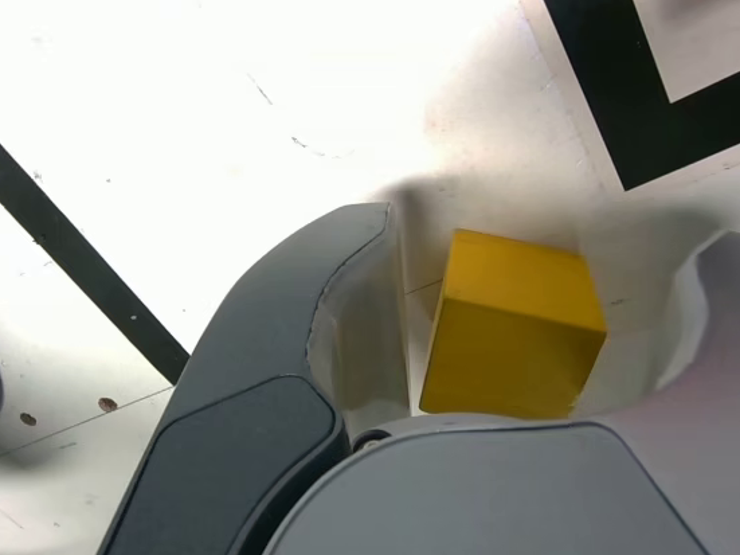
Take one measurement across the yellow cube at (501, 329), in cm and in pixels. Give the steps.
Physical size ≈ 4.0 cm
Edge pixels: (434, 318), (600, 347)
Apparent size = sqrt((600 - 434)^2 + (347 - 318)^2) = 169 px
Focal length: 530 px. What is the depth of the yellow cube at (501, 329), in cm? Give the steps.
Depth = focal length * physical size / apparent size = 530 * 4.0 / 169 = 12.5 cm
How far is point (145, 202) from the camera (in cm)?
17.7
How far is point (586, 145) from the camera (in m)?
0.143
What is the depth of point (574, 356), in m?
0.126
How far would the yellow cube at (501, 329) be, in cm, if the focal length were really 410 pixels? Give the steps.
Depth = focal length * physical size / apparent size = 410 * 4.0 / 169 = 9.7 cm
